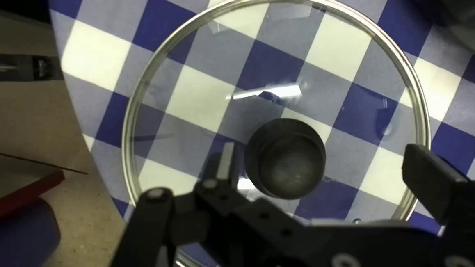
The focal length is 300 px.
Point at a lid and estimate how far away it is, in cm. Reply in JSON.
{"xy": [279, 55], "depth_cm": 24.4}
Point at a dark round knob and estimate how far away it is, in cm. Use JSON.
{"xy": [285, 156], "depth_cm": 19.3}
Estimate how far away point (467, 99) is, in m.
0.257
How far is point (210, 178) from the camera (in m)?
0.122
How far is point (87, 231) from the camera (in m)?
1.016
